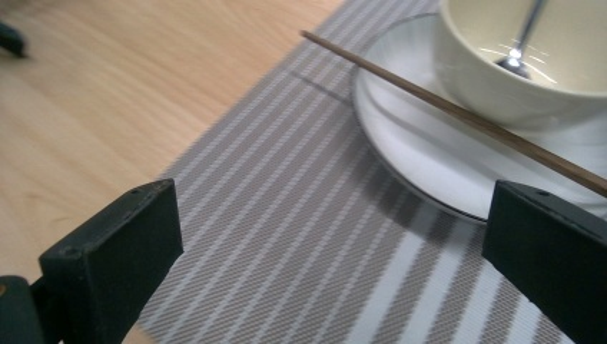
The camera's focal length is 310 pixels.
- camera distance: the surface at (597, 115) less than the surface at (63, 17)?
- Yes
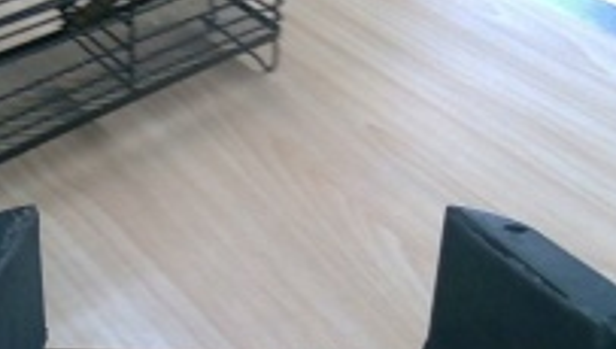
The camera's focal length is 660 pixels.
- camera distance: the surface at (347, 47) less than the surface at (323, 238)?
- No
